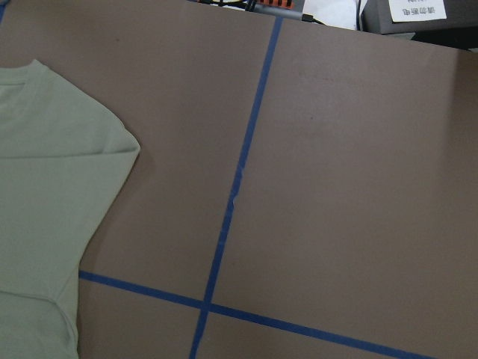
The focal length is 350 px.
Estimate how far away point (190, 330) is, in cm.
41.9
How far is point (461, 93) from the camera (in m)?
0.452
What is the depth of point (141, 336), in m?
0.420
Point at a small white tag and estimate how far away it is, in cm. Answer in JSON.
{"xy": [415, 13], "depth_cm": 51.3}
